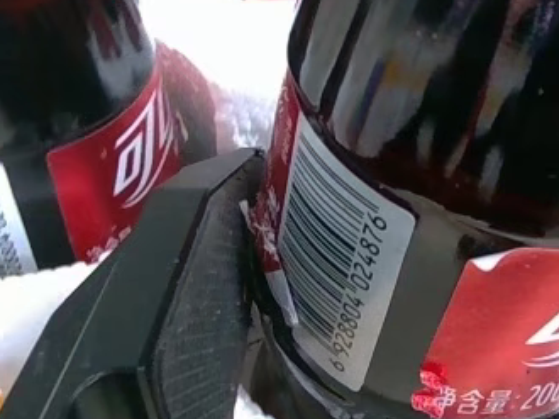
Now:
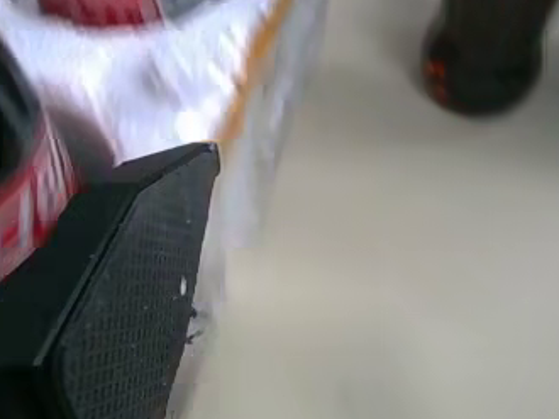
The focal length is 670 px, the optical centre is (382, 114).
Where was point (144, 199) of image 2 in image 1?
on the gripper
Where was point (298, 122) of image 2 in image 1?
out of view
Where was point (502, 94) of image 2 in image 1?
out of view
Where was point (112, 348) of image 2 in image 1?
on the gripper
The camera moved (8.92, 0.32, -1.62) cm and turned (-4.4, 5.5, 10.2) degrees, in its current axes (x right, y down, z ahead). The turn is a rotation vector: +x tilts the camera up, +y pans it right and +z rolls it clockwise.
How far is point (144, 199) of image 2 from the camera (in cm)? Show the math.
Match in image 1: it moves with the camera, so can't triangulate
Depth ≈ 7.6 cm
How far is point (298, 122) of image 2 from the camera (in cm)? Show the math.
Match in image 1: out of view, so can't triangulate
Depth ≈ 28.7 cm
